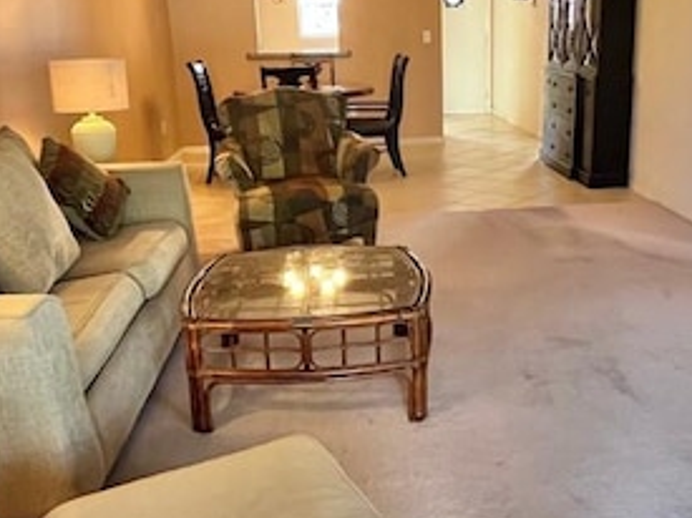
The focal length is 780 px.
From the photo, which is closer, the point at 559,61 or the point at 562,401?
the point at 562,401

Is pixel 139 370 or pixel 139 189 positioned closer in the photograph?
pixel 139 370

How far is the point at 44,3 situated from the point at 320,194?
1943 millimetres

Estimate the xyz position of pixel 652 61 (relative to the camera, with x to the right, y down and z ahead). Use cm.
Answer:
(220, -141, 536)

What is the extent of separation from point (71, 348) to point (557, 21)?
18.4 ft

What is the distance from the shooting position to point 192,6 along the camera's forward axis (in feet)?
25.6

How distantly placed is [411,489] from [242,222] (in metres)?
2.01

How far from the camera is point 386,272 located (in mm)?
2869

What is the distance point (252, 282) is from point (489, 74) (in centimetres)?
885

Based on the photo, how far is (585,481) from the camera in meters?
2.26

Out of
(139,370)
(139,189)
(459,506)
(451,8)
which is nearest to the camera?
(459,506)

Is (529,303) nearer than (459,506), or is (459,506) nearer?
(459,506)

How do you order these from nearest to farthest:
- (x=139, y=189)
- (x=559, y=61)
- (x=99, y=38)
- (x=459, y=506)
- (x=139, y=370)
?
1. (x=459, y=506)
2. (x=139, y=370)
3. (x=139, y=189)
4. (x=99, y=38)
5. (x=559, y=61)

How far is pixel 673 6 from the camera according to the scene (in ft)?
16.3

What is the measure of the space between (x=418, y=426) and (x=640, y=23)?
4120 mm

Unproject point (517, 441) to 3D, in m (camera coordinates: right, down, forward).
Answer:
(0.56, 0.58, 2.50)

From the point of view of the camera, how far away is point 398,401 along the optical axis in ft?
9.25

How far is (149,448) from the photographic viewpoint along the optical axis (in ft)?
8.49

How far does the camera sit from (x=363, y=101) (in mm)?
7570

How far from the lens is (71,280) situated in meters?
2.84

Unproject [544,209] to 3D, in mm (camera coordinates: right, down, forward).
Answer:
(1403, -350, 5372)

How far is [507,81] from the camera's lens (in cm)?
1002

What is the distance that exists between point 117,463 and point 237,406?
47 cm
